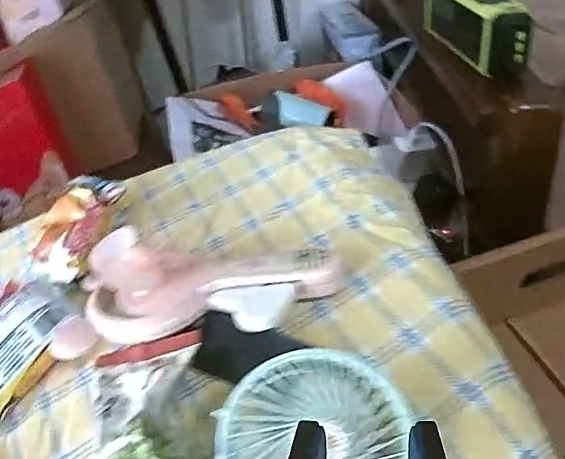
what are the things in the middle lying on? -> a checked cloth
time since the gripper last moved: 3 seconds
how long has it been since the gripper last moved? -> it's been 3 seconds since the gripper last moved.
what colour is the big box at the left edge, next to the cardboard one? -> the box at the left edge is red.
Tell me the distance from the viewpoint to the pink fan at pixel (175, 283). -> 28.0 centimeters.
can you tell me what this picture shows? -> a cluttered, cloth-covered surface with a pink object with a long handle, a round mint-green thing with a ribbed front near the gripper, some packets, and boxes in the background.
